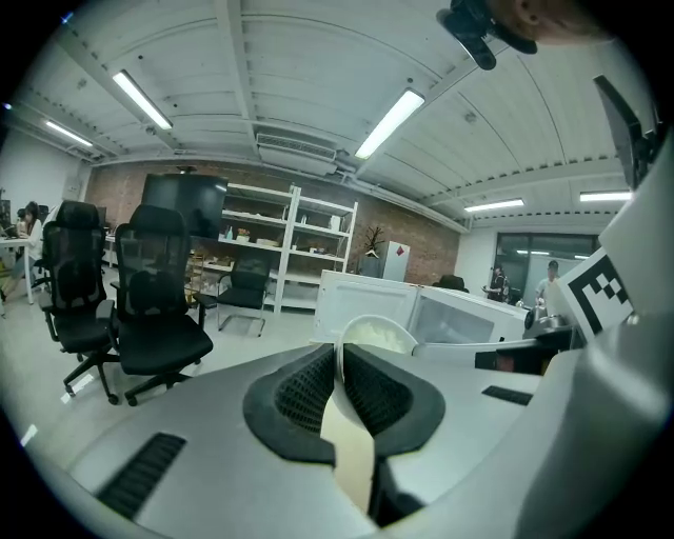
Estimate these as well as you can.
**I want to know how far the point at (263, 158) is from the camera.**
Maybe 92.3 inches.

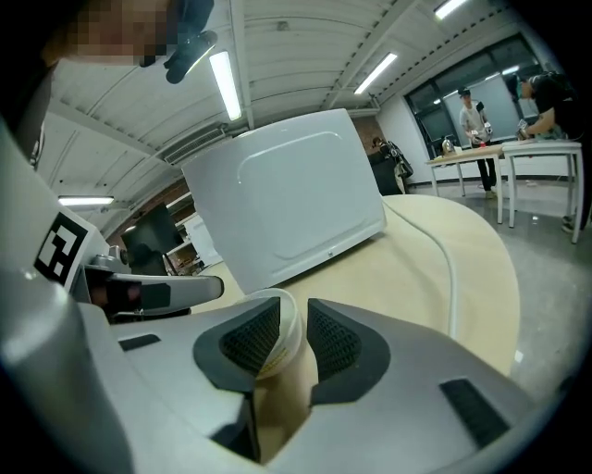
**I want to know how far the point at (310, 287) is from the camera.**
Maybe 8.4 inches.

